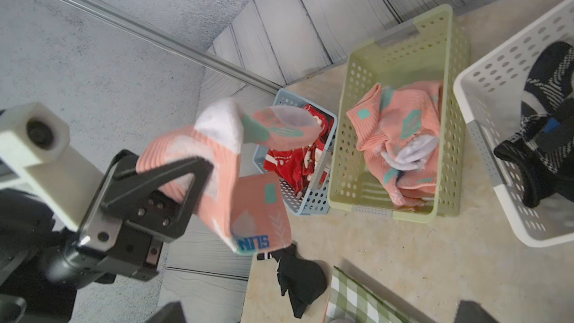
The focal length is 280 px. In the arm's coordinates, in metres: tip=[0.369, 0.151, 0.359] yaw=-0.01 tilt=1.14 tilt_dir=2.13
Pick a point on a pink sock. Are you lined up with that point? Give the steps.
Pink sock: at (222, 161)
Spot straight below the gripper: (561, 290)
Gap right in the image ≈ -0.114 m
Gap up in the image ≈ 0.082 m
Image right, in the arm's axes = (cos(yaw), sin(yaw)) = (cos(-0.01), sin(-0.01)) = (1.000, -0.010)
Image up, in the arm's axes = (-sin(yaw), cos(yaw)) = (0.010, 1.000)
Move = gap right × image right + gap up × image up = -0.114 × (1.000, -0.010) + 0.082 × (0.010, 1.000) = (-0.113, 0.083) m
Target = tip + move = (0.369, 0.151) + (-0.113, 0.083) = (0.256, 0.234) m
Length of the move = √((-0.113)² + 0.083²) = 0.140 m
Lined up (within 0.02 m)? 0.140 ≥ 0.02, so no
